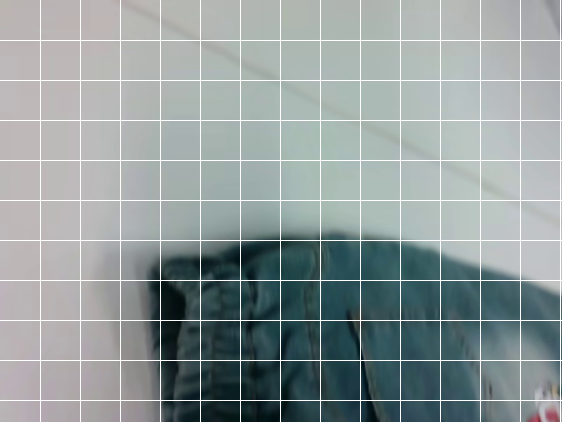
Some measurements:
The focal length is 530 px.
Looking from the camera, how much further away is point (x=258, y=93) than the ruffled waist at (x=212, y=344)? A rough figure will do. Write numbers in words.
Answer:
one hundred twenty-nine millimetres
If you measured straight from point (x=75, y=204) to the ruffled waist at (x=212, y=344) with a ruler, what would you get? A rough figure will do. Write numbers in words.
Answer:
ninety-two millimetres
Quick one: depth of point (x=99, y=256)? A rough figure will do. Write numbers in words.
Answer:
two hundred forty-nine millimetres
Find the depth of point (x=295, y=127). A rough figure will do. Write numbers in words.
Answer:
three hundred eighty-six millimetres
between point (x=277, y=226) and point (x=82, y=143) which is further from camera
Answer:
point (x=277, y=226)
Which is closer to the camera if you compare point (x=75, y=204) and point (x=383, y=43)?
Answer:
point (x=75, y=204)
